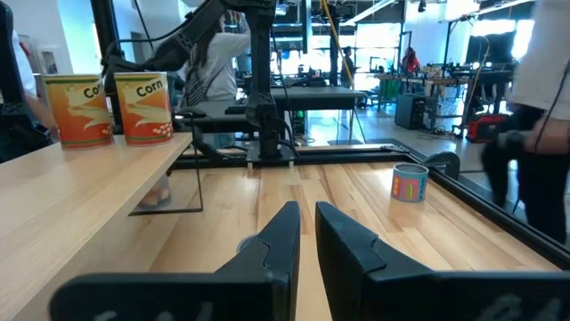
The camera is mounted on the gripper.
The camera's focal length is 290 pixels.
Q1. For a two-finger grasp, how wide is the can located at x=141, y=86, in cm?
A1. Something like 6.5 centimeters.

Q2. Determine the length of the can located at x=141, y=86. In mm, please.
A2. Around 96 millimeters, longest side.

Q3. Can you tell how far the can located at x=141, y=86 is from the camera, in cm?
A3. Maybe 38.1 centimeters.

